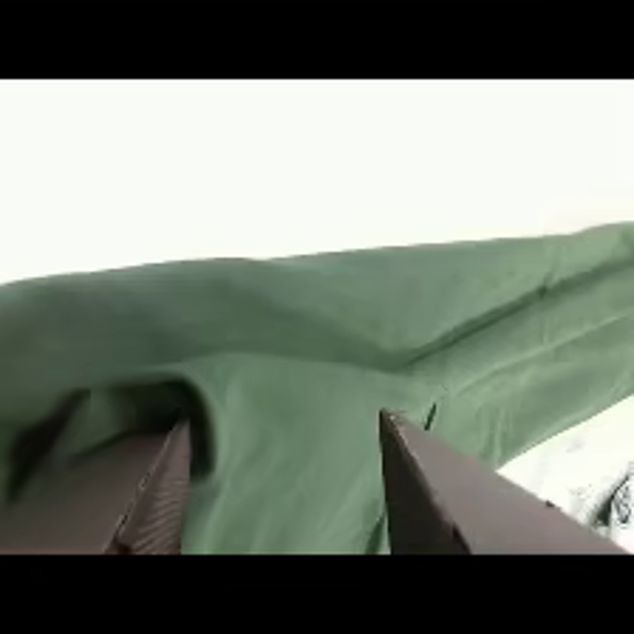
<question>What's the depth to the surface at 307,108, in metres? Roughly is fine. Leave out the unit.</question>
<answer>0.23</answer>
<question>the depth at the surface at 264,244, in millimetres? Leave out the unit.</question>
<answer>238</answer>
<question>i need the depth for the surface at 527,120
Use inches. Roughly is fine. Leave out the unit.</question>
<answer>13</answer>
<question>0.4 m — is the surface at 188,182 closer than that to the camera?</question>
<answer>Yes</answer>
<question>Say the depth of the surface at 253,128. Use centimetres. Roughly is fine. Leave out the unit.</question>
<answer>22</answer>
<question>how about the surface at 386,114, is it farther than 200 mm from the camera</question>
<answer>Yes</answer>
